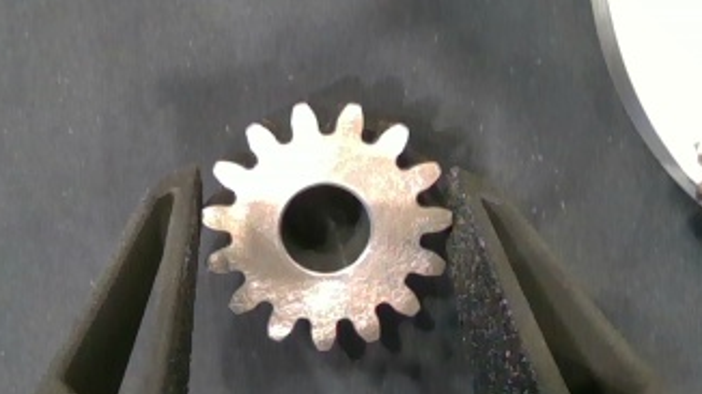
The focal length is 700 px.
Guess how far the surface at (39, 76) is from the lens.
13 centimetres
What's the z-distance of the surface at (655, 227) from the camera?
15 centimetres
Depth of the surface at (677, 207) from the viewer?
15 centimetres
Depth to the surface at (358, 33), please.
14 centimetres
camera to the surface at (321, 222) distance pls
14 centimetres
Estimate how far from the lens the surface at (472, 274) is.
11 centimetres
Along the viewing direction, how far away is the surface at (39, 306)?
14 centimetres
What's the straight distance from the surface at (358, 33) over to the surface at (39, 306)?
9 centimetres
